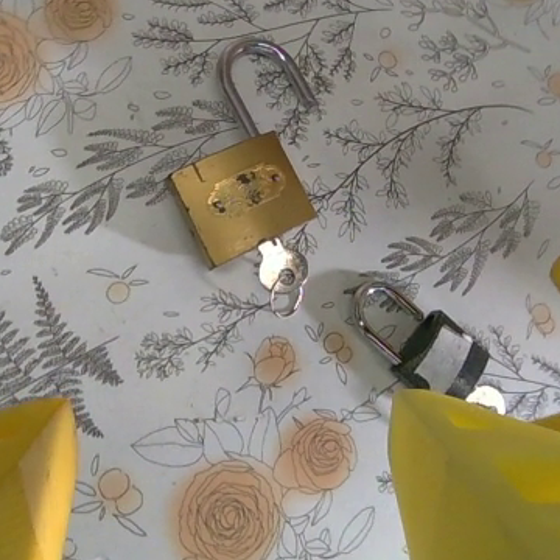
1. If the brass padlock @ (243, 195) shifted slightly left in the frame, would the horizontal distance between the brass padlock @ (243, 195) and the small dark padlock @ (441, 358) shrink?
no
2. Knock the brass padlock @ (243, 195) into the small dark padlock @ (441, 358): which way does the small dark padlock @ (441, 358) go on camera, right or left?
right
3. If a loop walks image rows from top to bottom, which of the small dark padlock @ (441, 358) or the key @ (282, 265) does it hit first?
the key
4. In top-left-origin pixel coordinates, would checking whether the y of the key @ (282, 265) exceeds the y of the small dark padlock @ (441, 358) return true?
no
